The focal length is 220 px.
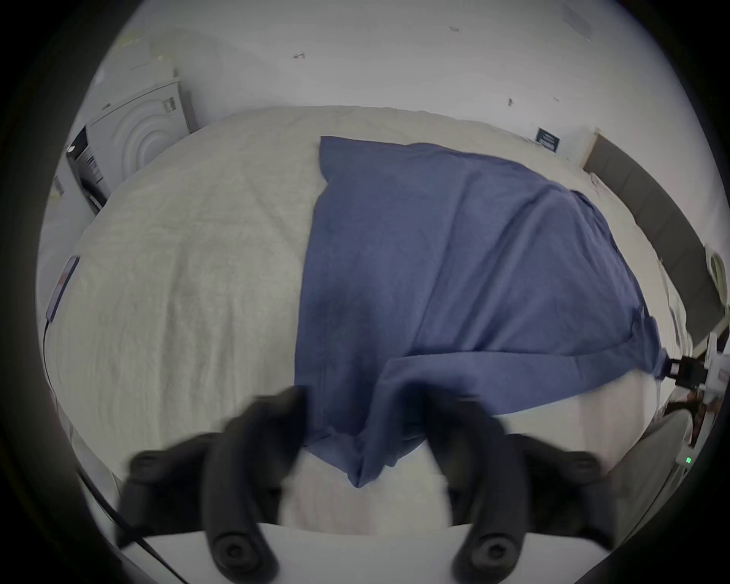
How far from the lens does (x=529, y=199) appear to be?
25.6 centimetres

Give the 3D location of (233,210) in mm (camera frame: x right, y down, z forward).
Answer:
(-158, -98, 214)

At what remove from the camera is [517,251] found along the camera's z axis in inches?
7.36

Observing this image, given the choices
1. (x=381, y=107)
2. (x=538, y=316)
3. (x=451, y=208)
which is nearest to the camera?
(x=538, y=316)

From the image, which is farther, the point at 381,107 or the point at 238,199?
the point at 381,107

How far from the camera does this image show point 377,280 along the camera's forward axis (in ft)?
0.541

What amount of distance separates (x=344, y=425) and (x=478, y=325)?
12.0cm

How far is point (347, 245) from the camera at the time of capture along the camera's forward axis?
0.185m

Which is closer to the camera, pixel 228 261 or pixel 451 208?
pixel 228 261

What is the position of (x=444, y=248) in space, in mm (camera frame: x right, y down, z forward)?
(71, -40, 184)

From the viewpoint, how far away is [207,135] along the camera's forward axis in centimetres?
46.1

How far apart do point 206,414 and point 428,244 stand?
8.87 inches

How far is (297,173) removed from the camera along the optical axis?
25.8 cm

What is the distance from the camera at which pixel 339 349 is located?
0.136 metres

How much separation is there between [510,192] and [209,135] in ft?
2.753

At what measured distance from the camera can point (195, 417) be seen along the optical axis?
0.335 feet

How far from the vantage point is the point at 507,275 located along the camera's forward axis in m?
0.171

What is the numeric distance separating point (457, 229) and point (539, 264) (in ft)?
0.346

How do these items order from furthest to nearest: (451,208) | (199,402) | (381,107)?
(381,107) → (451,208) → (199,402)

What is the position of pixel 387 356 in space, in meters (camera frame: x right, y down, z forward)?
(0.014, 0.042, 0.139)

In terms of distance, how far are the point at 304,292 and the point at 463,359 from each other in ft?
0.418

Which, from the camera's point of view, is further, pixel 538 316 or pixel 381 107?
pixel 381 107

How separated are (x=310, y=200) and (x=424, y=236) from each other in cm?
13.1
